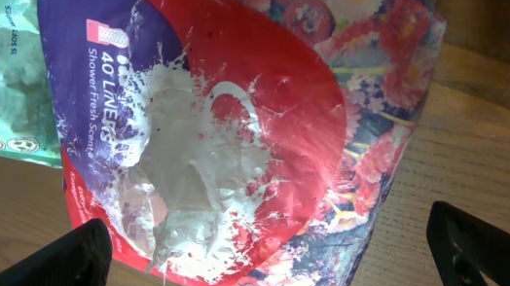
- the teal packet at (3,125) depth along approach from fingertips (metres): 0.064
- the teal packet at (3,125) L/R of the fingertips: left
